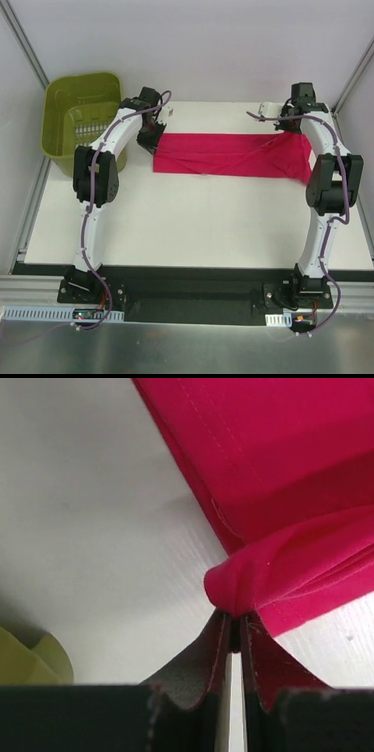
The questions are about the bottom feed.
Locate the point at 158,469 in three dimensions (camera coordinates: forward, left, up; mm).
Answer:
(174, 12, 40)

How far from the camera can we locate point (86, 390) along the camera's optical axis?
158mm

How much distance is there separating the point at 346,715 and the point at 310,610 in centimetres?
18.1

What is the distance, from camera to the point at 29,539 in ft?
0.64

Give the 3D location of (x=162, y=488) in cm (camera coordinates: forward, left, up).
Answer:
(17.9, 1.1, 3.3)

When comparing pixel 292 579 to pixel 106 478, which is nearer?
pixel 292 579

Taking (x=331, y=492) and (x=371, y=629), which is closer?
(x=331, y=492)

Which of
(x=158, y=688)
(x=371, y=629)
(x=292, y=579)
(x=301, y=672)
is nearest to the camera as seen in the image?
(x=158, y=688)

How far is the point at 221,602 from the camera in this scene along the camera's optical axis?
14.4cm

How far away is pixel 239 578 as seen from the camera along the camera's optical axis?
0.15m

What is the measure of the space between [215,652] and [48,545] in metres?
0.13

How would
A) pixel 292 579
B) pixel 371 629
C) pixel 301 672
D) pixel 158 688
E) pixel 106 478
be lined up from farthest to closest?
pixel 371 629, pixel 106 478, pixel 292 579, pixel 301 672, pixel 158 688

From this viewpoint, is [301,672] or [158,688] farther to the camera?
[301,672]

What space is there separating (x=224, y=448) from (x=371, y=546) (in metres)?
0.07

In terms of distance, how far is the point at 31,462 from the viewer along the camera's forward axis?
17.5cm

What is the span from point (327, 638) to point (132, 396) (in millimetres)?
156

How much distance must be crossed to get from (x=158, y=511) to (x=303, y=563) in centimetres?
6.9

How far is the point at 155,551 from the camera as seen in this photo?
0.645 feet

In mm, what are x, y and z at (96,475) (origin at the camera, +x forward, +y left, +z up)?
(177, 38, 37)

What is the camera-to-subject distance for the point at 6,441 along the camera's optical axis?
170 mm

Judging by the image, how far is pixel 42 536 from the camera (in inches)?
7.65

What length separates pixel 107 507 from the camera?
0.18m

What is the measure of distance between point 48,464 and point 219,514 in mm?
73
